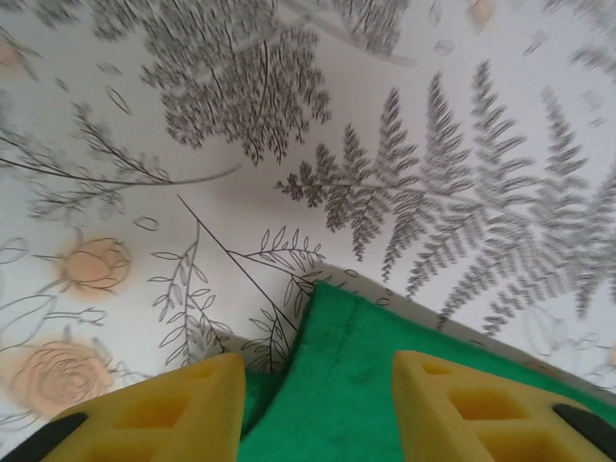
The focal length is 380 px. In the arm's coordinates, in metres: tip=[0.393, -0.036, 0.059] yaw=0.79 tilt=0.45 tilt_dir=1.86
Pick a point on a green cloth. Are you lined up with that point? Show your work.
Green cloth: at (330, 411)
Going straight down, the gripper lands at: (291, 322)
Offset right in the picture ≈ 0.013 m
Offset up in the picture ≈ -0.033 m
Picture right, in the arm's axes = (cos(yaw), sin(yaw)) = (cos(0.79), sin(0.79)) = (0.704, 0.710)
Picture up, in the arm's axes = (-sin(yaw), cos(yaw)) = (-0.710, 0.704)
Move = offset right × picture right + offset up × picture up = 0.013 × (0.704, 0.710) + (-0.033) × (-0.710, 0.704) = (0.033, -0.014) m
Target = tip + move = (0.393, -0.036) + (0.033, -0.014) = (0.426, -0.050) m
Length of the move = √(0.033² + (-0.014)²) = 0.036 m
Lined up (within 0.02 m)? 0.036 ≥ 0.02, so no
